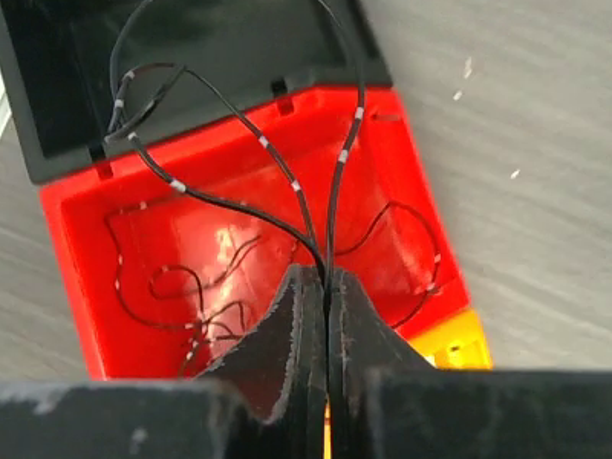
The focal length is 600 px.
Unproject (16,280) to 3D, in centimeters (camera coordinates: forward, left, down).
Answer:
(36.1, 17.0, 3.0)

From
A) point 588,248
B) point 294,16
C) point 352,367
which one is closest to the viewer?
point 352,367

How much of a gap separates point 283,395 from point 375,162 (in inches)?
9.95

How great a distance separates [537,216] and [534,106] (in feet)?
0.21

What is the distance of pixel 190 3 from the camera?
35.6 centimetres

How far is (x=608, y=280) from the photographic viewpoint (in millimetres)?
325

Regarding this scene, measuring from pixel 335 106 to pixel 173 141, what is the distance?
0.249 feet

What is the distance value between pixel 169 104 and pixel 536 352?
9.95 inches

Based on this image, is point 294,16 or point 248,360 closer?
point 248,360

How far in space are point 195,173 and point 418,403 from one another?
0.28 m

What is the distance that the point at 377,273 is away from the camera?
334 millimetres

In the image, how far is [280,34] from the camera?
350mm

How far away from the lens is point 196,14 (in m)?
0.36

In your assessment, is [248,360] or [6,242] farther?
[6,242]

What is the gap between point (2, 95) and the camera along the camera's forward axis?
1.213 ft

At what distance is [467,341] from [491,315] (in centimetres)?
4.7

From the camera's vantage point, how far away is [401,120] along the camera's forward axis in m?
0.30

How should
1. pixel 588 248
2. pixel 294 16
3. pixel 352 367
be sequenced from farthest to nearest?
pixel 294 16 → pixel 588 248 → pixel 352 367

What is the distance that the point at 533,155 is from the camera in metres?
0.33

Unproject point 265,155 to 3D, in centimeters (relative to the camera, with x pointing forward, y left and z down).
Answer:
(31.3, 2.1, -3.9)

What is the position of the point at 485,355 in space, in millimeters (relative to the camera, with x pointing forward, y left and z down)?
(295, -89, 63)

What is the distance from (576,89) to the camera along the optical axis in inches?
13.07
